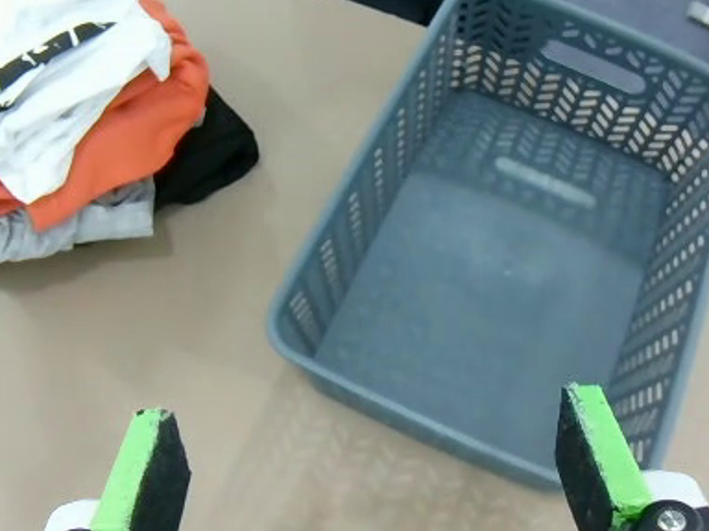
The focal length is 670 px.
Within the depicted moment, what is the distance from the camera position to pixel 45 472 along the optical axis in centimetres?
43.9

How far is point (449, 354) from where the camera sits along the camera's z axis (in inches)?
18.27

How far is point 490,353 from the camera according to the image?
0.464 meters

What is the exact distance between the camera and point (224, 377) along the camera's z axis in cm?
46.6

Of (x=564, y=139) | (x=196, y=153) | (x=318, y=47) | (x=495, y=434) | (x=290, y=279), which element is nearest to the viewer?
(x=290, y=279)

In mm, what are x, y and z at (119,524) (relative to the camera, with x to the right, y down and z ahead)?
(-38, 42, 98)

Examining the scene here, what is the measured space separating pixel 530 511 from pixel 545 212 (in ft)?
0.738

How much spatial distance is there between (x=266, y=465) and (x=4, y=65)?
12.09 inches

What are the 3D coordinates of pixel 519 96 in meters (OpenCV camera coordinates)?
(0.134, -0.138, 0.526)

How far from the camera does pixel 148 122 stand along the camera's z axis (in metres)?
0.436

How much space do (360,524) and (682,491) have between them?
14.01 inches

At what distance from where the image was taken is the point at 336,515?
0.429 meters

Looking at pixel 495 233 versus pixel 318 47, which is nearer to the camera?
pixel 495 233

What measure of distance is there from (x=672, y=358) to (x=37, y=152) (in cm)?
39.8

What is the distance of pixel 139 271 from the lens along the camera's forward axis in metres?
0.495

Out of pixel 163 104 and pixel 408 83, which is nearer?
pixel 408 83

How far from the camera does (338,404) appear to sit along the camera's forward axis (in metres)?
0.456

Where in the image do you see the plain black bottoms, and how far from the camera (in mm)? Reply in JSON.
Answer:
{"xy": [207, 142], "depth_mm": 489}
